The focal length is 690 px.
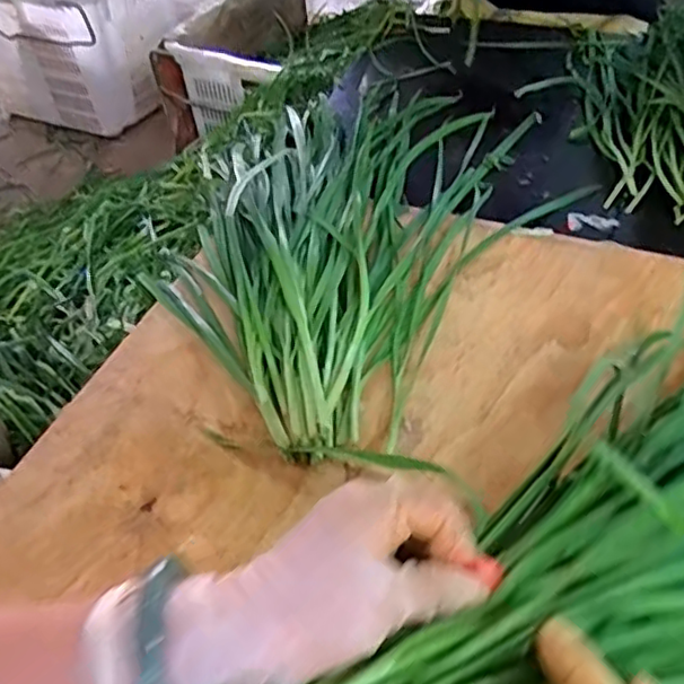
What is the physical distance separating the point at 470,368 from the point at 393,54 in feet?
2.394

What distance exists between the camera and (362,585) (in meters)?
0.255

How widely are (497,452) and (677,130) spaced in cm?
47.1

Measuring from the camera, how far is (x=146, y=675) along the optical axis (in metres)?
0.251

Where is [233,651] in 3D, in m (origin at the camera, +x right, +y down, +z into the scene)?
(-0.038, 0.109, 0.244)

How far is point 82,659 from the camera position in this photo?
0.239 metres

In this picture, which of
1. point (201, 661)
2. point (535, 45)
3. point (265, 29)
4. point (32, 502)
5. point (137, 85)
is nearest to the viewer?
point (201, 661)

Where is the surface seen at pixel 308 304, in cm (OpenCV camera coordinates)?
(-2.5, -2.8, 51.0)

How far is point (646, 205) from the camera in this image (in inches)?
27.37

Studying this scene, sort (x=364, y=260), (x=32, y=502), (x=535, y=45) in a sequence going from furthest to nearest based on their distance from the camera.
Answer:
(x=535, y=45) > (x=364, y=260) > (x=32, y=502)

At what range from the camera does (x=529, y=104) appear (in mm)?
861

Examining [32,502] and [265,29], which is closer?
[32,502]

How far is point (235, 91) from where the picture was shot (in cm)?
136.5

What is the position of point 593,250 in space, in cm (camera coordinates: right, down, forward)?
(22.6, -8.3, 62.3)

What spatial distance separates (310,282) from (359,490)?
26.6 cm

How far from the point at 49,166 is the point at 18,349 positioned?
1.143 metres

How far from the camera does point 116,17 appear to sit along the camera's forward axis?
1.806m

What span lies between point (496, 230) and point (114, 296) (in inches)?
19.34

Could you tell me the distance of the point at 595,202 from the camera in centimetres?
70.2

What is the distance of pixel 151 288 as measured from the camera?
23.76 inches

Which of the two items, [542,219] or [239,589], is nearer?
[239,589]

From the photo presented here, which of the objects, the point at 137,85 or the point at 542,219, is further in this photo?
the point at 137,85

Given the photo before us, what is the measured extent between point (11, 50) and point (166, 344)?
1.578m
